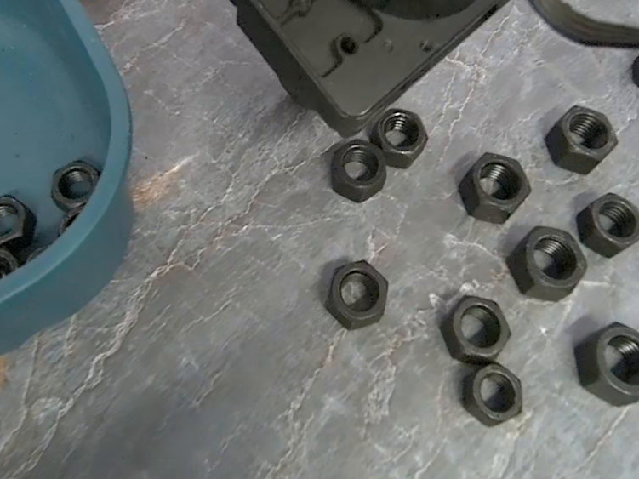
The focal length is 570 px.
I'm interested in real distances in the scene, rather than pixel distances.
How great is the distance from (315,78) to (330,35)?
0.012 metres

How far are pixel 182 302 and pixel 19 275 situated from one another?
76 millimetres

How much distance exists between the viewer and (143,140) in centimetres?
23.8

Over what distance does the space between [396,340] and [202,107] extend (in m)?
0.123

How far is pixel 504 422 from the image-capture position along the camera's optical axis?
214mm

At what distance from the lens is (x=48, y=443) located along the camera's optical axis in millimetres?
195

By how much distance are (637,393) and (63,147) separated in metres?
0.232

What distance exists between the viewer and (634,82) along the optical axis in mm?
276

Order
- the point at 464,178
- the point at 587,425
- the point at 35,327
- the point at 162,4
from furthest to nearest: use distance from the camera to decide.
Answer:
the point at 162,4 > the point at 464,178 > the point at 587,425 > the point at 35,327

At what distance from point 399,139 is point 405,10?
10.5 centimetres

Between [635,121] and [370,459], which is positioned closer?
[370,459]

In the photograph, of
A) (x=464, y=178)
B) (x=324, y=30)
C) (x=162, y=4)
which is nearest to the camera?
(x=324, y=30)

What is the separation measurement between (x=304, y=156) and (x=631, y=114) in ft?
0.504

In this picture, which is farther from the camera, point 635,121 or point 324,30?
point 635,121

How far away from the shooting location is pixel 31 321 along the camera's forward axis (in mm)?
180

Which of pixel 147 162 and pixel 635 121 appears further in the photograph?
pixel 635 121

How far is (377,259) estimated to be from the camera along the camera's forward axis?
0.230 m

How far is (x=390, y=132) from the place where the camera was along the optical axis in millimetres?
248

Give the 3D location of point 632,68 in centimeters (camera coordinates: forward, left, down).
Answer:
(27.8, -15.0, -7.8)

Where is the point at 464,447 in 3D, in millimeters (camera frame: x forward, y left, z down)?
(209, -50, 67)

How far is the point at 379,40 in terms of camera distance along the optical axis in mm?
147

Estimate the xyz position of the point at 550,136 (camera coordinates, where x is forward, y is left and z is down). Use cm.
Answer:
(25.4, -10.0, -4.3)

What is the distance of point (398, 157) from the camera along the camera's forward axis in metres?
0.237
